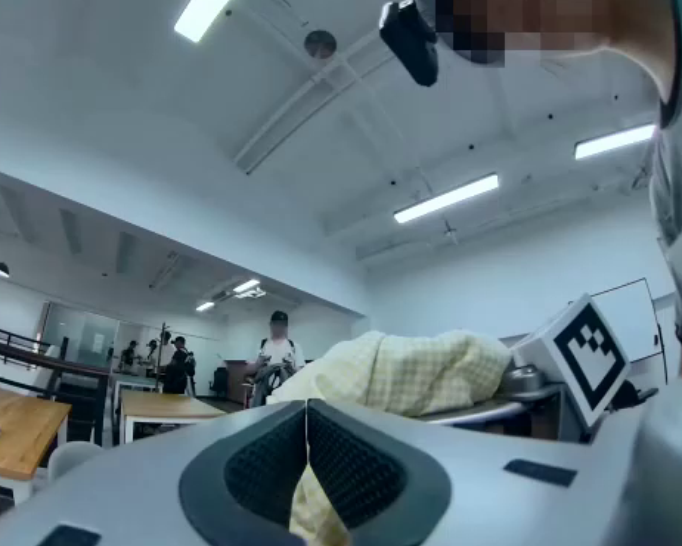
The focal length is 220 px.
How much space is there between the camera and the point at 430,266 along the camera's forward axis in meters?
3.612

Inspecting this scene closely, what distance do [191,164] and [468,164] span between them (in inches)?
121.04

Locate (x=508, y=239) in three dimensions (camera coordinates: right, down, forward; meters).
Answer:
(2.578, -0.551, 3.111)

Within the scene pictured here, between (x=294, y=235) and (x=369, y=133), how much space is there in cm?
144.3

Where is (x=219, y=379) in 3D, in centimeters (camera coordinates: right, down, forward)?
(-303.4, 269.2, 467.8)

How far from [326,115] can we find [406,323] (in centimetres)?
301.4

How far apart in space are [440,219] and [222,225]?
2991 millimetres

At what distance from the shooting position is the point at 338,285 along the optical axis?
3269mm

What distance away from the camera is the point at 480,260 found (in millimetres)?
3244

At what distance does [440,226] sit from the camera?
3360 mm

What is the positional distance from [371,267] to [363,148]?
221.7 centimetres

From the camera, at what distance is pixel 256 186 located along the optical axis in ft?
8.025

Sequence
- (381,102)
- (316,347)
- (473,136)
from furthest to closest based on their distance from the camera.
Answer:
(316,347)
(473,136)
(381,102)

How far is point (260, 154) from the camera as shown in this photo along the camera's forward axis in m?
2.227

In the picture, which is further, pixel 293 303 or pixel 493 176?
pixel 293 303

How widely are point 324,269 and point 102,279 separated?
5.721 metres

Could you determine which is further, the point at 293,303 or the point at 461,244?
the point at 293,303

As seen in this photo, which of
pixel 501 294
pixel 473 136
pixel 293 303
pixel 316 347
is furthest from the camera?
pixel 293 303

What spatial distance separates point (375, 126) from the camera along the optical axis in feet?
6.893

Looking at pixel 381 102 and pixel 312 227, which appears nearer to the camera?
pixel 381 102

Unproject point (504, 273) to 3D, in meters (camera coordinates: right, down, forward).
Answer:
(2.418, -0.036, 3.015)

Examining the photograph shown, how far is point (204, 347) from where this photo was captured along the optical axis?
4.881 metres

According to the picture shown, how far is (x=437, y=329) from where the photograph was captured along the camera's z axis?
324.1 cm
